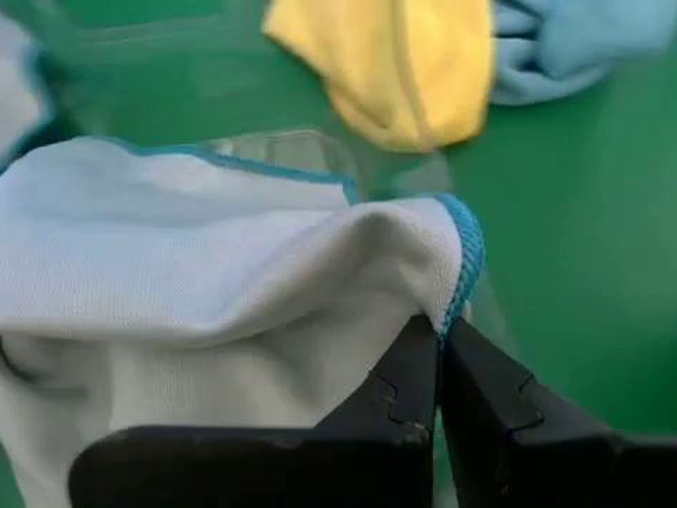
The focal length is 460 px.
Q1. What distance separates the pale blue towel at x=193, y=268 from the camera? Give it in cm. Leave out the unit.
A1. 12.9

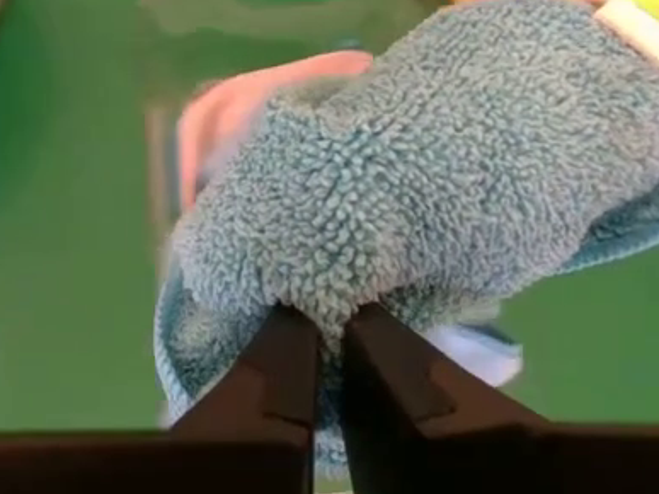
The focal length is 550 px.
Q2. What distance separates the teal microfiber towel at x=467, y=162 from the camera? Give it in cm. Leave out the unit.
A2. 10.7

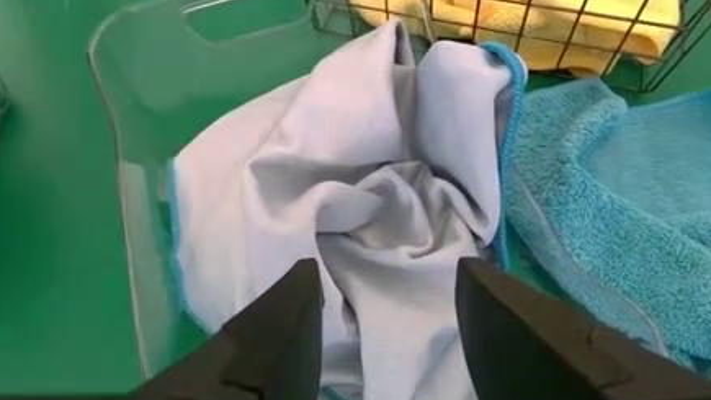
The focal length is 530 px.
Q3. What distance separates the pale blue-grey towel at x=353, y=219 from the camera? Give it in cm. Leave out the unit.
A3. 23.5

